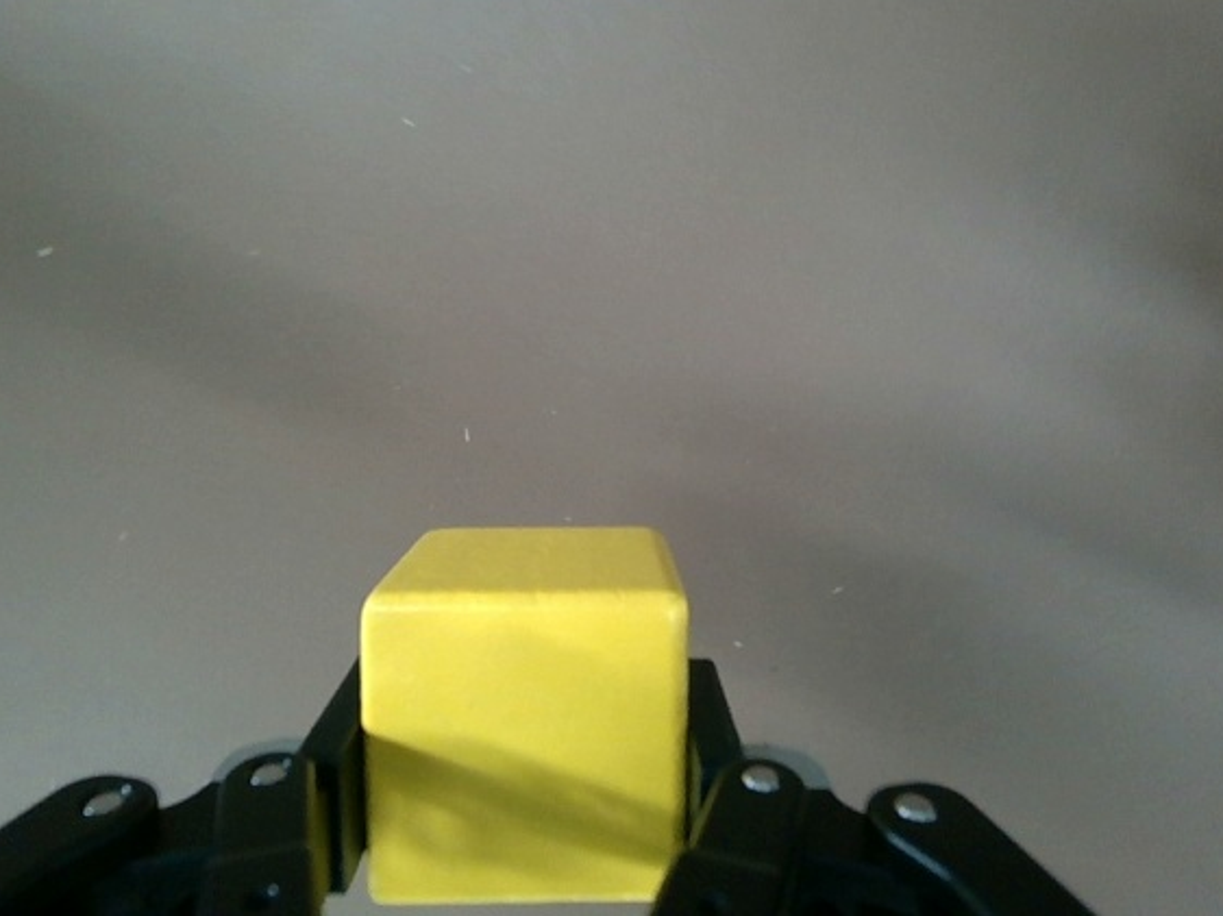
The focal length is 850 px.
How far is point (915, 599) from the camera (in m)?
0.399
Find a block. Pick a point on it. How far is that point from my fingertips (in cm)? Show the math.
Where the fingertips would meet: at (541, 703), depth ≈ 16.4 cm
Block: at (521, 649), depth ≈ 12.9 cm
Forward = object depth − fingertip depth = 12.9 − 16.4 = -3.5 cm
Right of the fingertips ≈ -0.1 cm
Down from the fingertips ≈ -2.1 cm
Straight-line distance = √(forward² + right² + down²) = √((-3.5)² + (-0.1)² + (-2.1)²) = 4.1 cm
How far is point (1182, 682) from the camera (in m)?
0.396
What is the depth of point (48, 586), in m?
0.446
